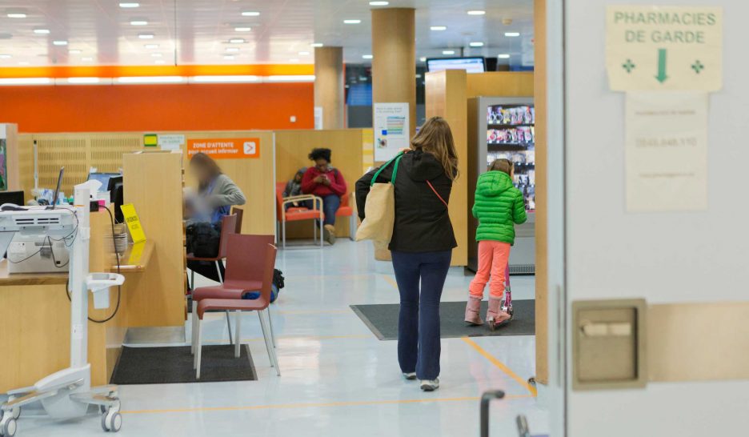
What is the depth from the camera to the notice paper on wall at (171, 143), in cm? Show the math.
Opposite edges: (158, 142), (185, 142)
Actual span parallel to the image plane: about 36.5 cm
Apparent span = 185 - 158 = 27 px
Focal length: about 900 px
Distance from the camera = focal length * actual span / apparent span = 900 * 36.5 / 27 = 1216.7 cm
